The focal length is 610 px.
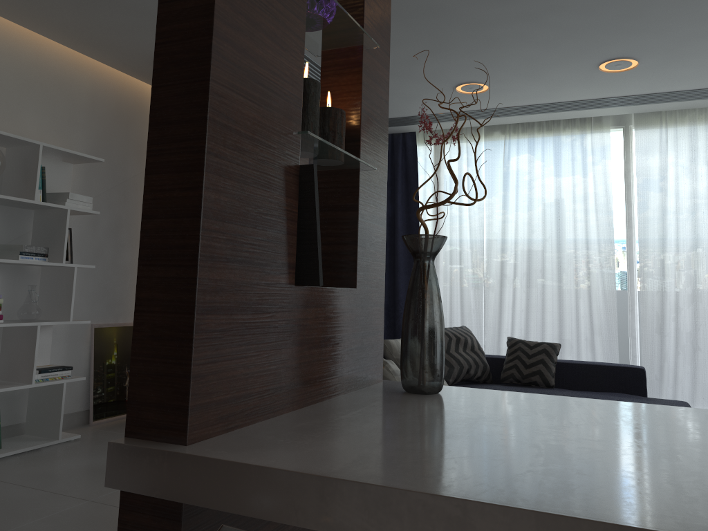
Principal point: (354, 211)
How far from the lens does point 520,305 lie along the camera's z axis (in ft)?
18.0

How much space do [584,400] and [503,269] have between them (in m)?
4.30

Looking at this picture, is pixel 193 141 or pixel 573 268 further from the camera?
pixel 573 268

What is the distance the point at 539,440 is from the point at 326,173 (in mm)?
741

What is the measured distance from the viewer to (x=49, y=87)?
411 centimetres

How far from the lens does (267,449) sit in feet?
2.65

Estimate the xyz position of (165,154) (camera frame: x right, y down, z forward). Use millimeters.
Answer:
(-276, -83, 895)

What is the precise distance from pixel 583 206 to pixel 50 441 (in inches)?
173

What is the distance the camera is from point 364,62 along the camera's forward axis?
1.42 meters

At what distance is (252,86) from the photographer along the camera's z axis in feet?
3.22

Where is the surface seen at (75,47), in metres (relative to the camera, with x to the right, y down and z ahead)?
(-1.87, -1.10, 4.10)

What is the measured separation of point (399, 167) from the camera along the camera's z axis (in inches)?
235

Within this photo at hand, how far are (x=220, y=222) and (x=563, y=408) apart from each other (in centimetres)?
76

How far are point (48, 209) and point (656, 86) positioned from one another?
4309 mm

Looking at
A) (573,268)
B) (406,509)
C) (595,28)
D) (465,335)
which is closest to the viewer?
(406,509)

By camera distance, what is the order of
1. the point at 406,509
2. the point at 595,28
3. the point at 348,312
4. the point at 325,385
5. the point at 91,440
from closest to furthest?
the point at 406,509
the point at 325,385
the point at 348,312
the point at 595,28
the point at 91,440

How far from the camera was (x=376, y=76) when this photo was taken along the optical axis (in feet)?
4.87

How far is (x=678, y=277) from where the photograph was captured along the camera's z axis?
4.91m

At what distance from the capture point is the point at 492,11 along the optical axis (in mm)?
3408

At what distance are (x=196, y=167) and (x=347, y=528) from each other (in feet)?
1.66

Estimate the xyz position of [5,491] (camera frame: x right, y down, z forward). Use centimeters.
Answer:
(-163, 132, 286)
